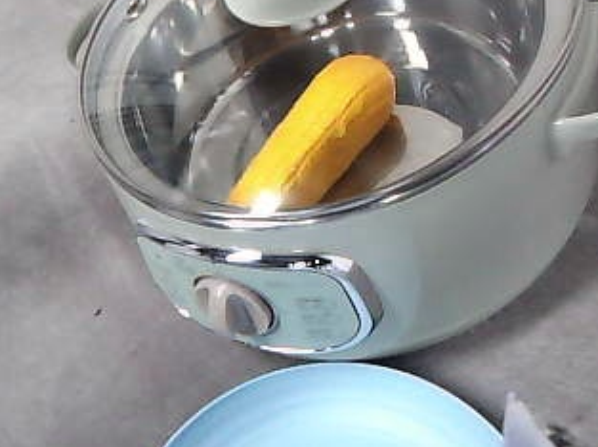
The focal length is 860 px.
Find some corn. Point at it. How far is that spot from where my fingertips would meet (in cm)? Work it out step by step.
Where the fingertips would meet: pixel (213, 438), depth ≈ 13.4 cm
Corn: pixel (344, 104), depth ≈ 44.1 cm
Forward = object depth − fingertip depth = 44.1 − 13.4 = 30.7 cm
Right of the fingertips ≈ 6.7 cm
Down from the fingertips ≈ -11.2 cm
Total distance = √(forward² + right² + down²) = √(30.7² + 6.7² + (-11.2)²) = 33.4 cm
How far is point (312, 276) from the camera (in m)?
0.366
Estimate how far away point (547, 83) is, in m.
0.344
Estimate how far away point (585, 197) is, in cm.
41.5
